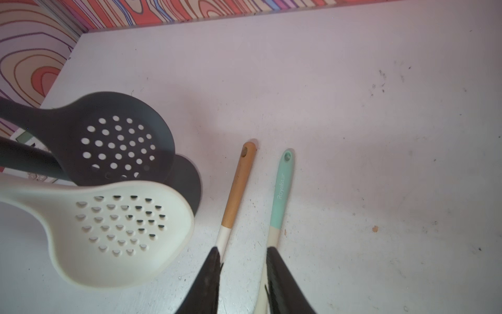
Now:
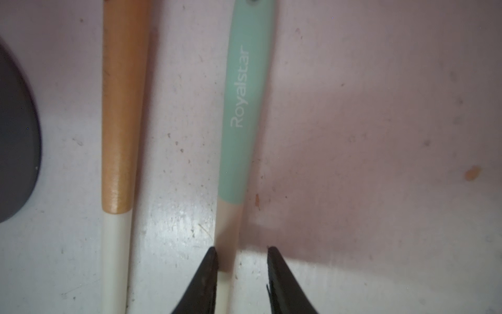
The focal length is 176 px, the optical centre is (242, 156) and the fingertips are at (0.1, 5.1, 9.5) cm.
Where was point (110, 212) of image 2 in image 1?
[224, 225]
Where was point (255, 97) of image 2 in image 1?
[286, 189]
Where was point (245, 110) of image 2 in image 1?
[282, 193]
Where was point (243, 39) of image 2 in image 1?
[282, 170]
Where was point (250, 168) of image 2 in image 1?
[282, 216]
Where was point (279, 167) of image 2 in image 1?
[295, 218]
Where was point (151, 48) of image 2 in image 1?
[249, 169]
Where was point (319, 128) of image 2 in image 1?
[310, 203]
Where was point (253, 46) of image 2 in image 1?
[285, 173]
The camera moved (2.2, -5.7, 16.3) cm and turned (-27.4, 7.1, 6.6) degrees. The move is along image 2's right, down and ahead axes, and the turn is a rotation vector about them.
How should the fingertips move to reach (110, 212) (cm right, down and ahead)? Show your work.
Same point in image 1: (224, 225)
Lens distortion: small
Corrected for the turn = (224, 225) rotated by (27.4, -7.1, -6.6) degrees = (206, 141)
Disparity in x = 206 - 110 = 96 px
Pixels from centre = 206 - 242 = -36 px
Depth = (focal length * move right - pixels from centre * move ahead) / disparity = (176 * 2.2 - (-36) * 16.3) / 96 = (387.2 - (-586.8)) / 96 = 974 / 96 = 10.1 cm
Right of the camera ≈ -7.6 cm
Down from the camera ≈ 3.0 cm
From the fingertips = (right, down, depth) - fingertips = (-7.6, 3.0, 10.1) - (0.1, 5.1, 9.5) = (-7.7, -2.1, 0.6) cm
Between the fingers? no
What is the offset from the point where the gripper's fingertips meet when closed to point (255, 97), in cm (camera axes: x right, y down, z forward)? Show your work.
Same point in image 1: (286, 189)
Lens distortion: small
Corrected for the turn = (286, 189) rotated by (27.4, -7.1, -6.6) degrees = (263, 99)
Disparity in x = 263 - 255 = 8 px, too small to triangulate
Depth ≈ 8.7 cm
Right of the camera ≈ 0.6 cm
Down from the camera ≈ -2.7 cm
From the fingertips = (right, down, depth) - fingertips = (0.6, -2.7, 8.7) - (0.1, 5.1, 9.5) = (0.5, -7.8, -0.8) cm
Between the fingers? no
